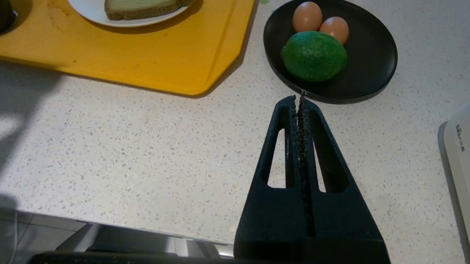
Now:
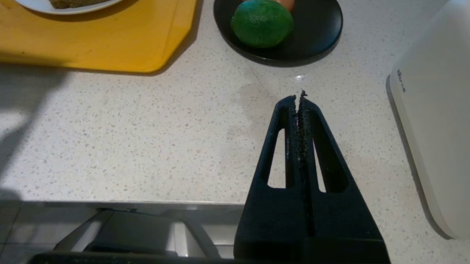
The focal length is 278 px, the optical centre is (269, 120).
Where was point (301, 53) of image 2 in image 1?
[350, 91]
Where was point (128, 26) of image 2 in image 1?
[176, 43]
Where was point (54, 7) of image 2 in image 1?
[109, 18]
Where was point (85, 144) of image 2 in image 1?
[122, 164]
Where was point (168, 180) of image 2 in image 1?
[201, 214]
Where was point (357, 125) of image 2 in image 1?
[404, 177]
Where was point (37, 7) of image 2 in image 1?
[93, 17]
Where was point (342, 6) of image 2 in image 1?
[397, 42]
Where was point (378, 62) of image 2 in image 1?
[431, 108]
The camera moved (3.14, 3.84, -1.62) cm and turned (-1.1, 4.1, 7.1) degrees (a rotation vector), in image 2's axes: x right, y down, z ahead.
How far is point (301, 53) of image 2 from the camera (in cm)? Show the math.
In image 1: (350, 91)
Lens distortion: small
With the camera's turn undone = (350, 91) rotated by (1.1, -4.1, -7.1) degrees = (325, 78)
Parallax in y = 78 - 53 = 25 px
Pixels from centre = 78 - 120 = -42 px
Depth = (focal length * move down - pixels from centre * move ahead) / parallax = (278 * 3.84 - (-42) * (-1.62)) / 25 = (1067.52 - 68.04) / 25 = 999.48 / 25 = 40.0 cm
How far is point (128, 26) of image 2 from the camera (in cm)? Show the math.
In image 1: (176, 43)
Lens distortion: small
With the camera's turn undone = (176, 43) rotated by (1.1, -4.1, -7.1) degrees = (143, 49)
Parallax in y = 49 - 26 = 23 px
Pixels from centre = 49 - 120 = -71 px
Depth = (focal length * move down - pixels from centre * move ahead) / parallax = (278 * 3.84 - (-71) * (-1.62)) / 23 = (1067.52 - 115.02) / 23 = 952.5 / 23 = 41.4 cm
